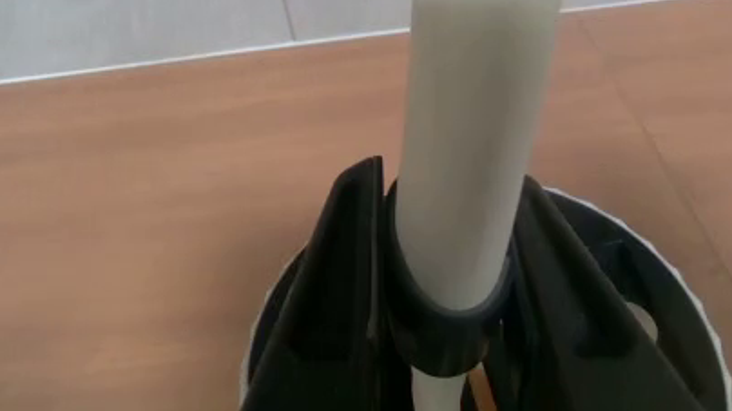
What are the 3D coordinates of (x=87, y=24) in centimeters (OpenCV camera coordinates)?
(-29.5, -19.3, 64.1)

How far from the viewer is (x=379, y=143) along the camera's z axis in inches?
20.90

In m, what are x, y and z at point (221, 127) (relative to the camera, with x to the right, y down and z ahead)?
(-0.134, -0.073, 0.563)

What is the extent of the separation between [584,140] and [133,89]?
1.462 ft

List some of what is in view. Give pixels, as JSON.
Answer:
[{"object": "white-handled utensil", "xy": [484, 113]}]

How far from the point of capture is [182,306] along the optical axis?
0.435 metres

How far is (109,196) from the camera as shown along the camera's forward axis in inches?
20.26

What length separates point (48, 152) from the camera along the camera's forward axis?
55.8 centimetres

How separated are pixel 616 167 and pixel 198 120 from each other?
0.385m

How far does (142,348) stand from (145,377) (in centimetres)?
2.3

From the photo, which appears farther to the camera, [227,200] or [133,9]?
[133,9]

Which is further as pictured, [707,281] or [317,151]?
[317,151]

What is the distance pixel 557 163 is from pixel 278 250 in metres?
0.245

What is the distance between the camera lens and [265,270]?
449 mm

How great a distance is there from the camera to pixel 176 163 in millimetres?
534

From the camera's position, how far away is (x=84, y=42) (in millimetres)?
657

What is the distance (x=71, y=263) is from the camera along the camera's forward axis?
0.469 metres

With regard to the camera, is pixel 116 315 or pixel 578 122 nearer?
pixel 116 315
